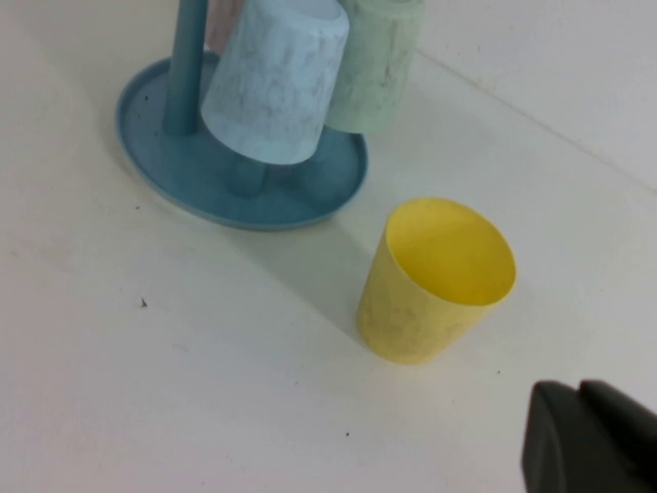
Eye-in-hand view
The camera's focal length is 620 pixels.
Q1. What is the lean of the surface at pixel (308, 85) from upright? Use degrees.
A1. 10°.

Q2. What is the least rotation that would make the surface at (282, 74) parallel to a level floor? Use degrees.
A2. 78°.

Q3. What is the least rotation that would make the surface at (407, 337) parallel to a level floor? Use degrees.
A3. 79°.

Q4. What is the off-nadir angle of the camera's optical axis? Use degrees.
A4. 43°.

